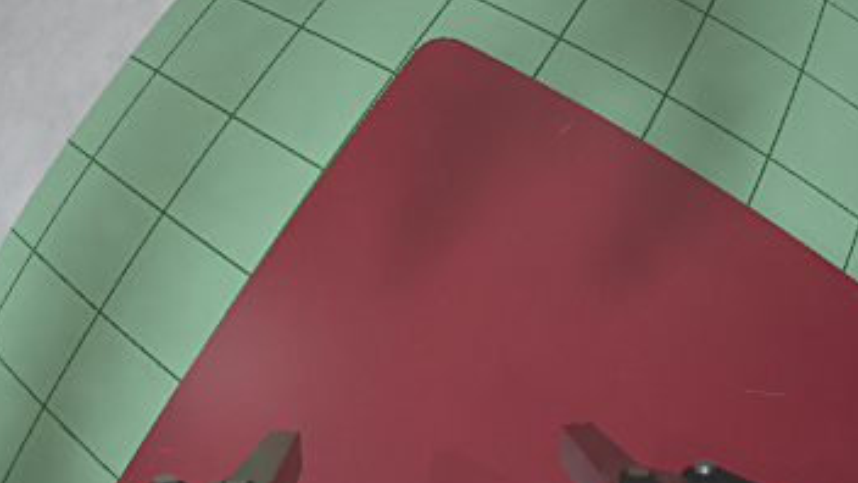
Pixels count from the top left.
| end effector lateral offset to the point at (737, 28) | Right 6 inches |
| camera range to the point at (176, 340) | 9 inches |
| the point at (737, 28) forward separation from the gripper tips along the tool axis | 4 inches |
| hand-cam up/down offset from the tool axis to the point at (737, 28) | Up 6 inches |
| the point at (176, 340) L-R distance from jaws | Left 4 inches |
